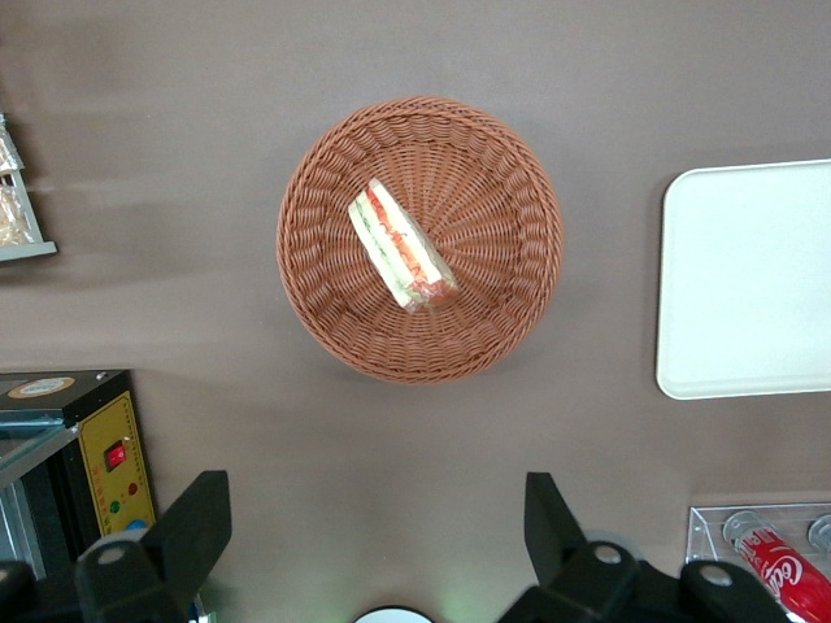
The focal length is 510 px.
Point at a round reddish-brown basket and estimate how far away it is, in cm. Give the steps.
Location: (312, 287)
Edge pixels: (307, 330), (531, 152)
Size in pixels = √((531 - 307)² + (330 - 152)²) = 286 px
Real size ≈ 29.2 cm
Depth = focal length × real size / size in pixels = 510 × 29.2 / 286 = 52.1 cm
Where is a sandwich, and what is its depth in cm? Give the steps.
Location: (400, 248)
Edge pixels: (372, 264), (422, 231)
Size in pixels = √((422 - 372)² + (264 - 231)²) = 60 px
Real size ≈ 5.7 cm
Depth = focal length × real size / size in pixels = 510 × 5.7 / 60 = 48.5 cm
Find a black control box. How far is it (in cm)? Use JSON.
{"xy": [104, 448], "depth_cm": 55.8}
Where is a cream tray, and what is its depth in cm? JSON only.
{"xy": [745, 279], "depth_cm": 56.7}
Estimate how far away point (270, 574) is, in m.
0.683
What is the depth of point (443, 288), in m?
0.471
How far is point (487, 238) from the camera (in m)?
0.550
